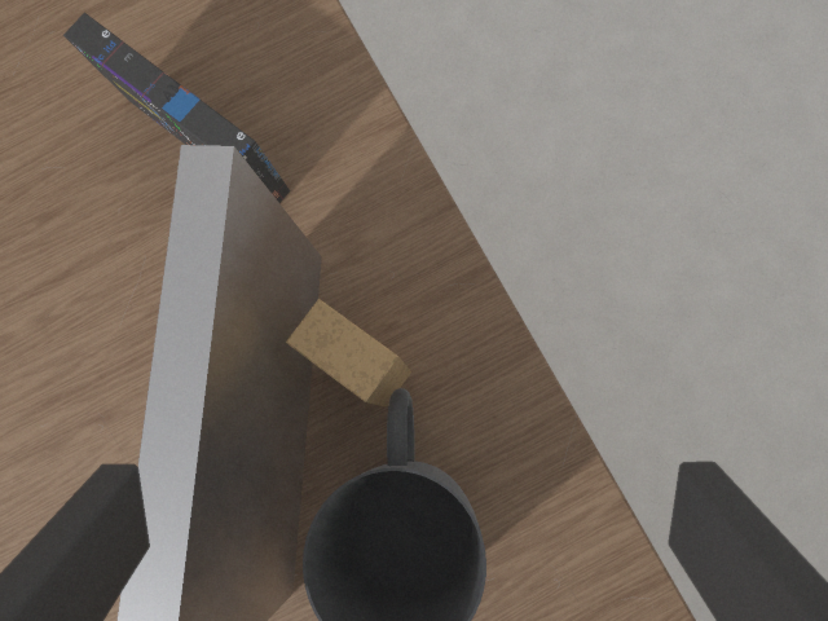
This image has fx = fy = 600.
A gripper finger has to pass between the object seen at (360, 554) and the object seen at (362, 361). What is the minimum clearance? about 0.4cm
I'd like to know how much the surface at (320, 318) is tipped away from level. about 0 degrees
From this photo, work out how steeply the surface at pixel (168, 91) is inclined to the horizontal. about 0 degrees
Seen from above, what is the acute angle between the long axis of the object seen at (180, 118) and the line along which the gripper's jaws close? about 39 degrees
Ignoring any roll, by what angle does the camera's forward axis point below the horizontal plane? about 79 degrees
